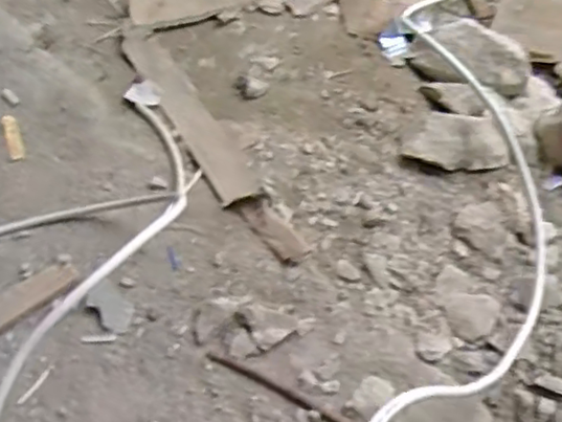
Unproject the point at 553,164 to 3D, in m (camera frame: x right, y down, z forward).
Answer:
(0.320, -0.055, 0.819)

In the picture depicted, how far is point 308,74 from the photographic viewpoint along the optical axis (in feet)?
2.77

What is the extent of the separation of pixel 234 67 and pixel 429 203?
293 millimetres

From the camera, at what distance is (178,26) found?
86.0cm

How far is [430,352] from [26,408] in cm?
38.6

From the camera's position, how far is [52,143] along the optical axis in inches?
29.23

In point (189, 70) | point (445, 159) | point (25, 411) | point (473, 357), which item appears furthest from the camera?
point (189, 70)

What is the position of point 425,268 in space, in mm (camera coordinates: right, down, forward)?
(149, 59, 711)

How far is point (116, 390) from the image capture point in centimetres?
62.2

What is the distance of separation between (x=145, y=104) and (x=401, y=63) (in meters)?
0.34

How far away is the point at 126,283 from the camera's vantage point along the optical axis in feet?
2.21

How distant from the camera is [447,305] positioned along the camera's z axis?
2.288ft

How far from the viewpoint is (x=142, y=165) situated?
74.4 cm

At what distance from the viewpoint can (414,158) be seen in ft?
2.55

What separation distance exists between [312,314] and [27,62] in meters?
0.47

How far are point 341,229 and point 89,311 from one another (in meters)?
0.28

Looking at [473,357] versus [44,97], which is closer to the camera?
[473,357]

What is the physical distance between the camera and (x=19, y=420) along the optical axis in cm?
59.7

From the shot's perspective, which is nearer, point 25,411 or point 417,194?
point 25,411

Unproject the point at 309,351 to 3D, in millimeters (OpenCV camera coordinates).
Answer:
(26, 134, 648)

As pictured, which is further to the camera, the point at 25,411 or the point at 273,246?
the point at 273,246

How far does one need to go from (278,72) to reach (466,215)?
287mm

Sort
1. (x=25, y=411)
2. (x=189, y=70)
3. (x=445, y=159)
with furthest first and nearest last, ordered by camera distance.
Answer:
(x=189, y=70) > (x=445, y=159) > (x=25, y=411)
